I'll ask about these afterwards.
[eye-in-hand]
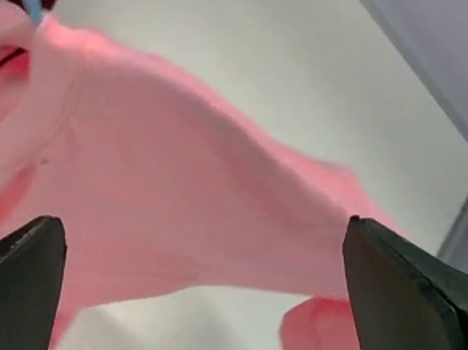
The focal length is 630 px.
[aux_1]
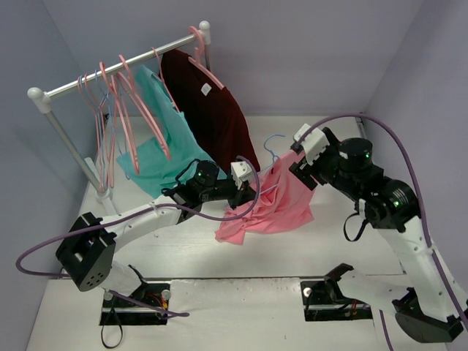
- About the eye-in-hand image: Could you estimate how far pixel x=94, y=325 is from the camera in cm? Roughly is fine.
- 49 centimeters
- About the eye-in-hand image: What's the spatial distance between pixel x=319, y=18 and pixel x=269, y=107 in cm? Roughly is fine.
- 13 centimeters
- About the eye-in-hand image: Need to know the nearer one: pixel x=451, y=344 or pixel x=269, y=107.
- pixel x=451, y=344
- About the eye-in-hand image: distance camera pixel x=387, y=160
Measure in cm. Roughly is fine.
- 69 centimeters
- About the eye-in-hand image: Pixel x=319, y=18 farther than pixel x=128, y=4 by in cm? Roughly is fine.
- 12 centimeters
